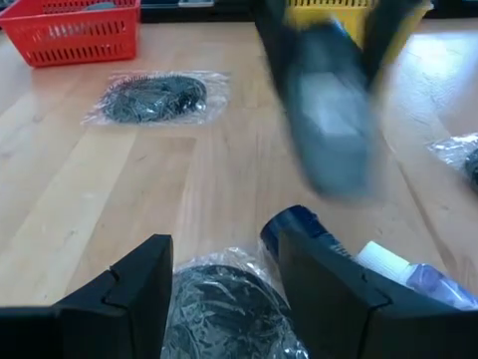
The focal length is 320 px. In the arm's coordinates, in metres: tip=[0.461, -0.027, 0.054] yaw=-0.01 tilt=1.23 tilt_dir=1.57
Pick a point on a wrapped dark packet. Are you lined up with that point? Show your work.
Wrapped dark packet: at (201, 289)
Going straight down, the gripper lands at: (221, 316)
Error right in the picture ≈ -0.008 m
Error up in the picture ≈ 0.014 m
Picture right, in the arm's axes = (cos(yaw), sin(yaw)) = (cos(-0.01), sin(-0.01)) = (1.000, -0.010)
Picture up, in the arm's axes = (-sin(yaw), cos(yaw)) = (0.010, 1.000)
Move = error right × picture right + error up × picture up = -0.008 × (1.000, -0.010) + 0.014 × (0.010, 1.000) = (-0.008, 0.014) m
Target = tip + move = (0.461, -0.027) + (-0.008, 0.014) = (0.453, -0.013) m
Distance to move = √((-0.008)² + 0.014²) = 0.016 m
Lined up (within 0.02 m)? 0.016 < 0.02, so yes
